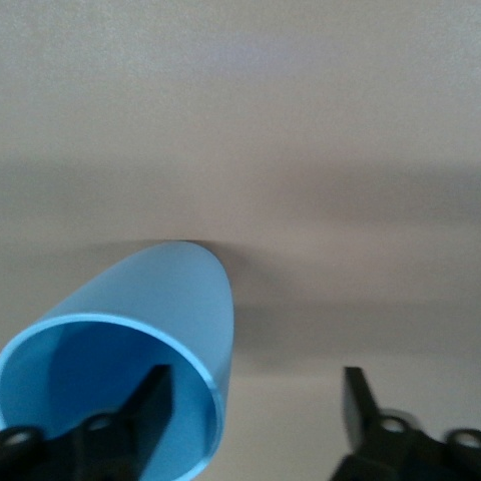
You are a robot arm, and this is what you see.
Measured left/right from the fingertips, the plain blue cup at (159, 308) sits 34 mm to the left.
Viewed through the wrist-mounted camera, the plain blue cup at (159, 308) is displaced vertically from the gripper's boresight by 39 mm up.
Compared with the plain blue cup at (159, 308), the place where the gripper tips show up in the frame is lower.
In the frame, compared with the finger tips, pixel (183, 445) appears lower.
